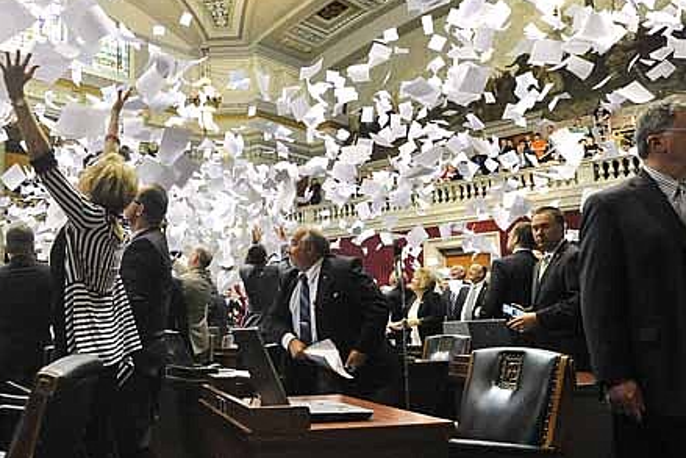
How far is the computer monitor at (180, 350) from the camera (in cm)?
413.3
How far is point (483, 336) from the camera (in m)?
3.836
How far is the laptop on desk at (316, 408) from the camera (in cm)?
187.3
